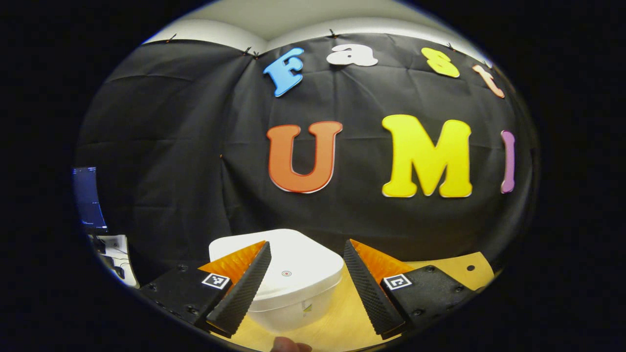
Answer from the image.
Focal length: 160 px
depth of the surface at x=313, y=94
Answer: Somewhere near 56.0 cm.
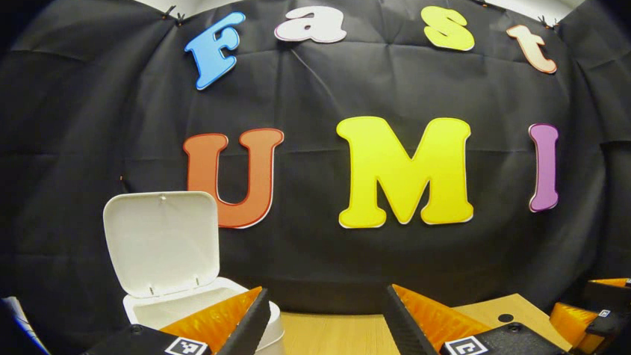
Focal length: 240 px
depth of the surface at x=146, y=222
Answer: Somewhere near 27.4 cm.
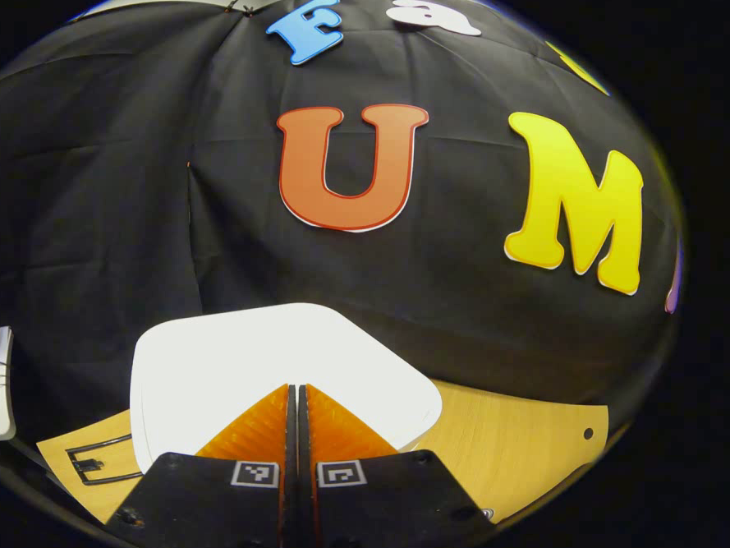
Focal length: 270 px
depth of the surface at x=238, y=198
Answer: Somewhere near 51.4 cm.
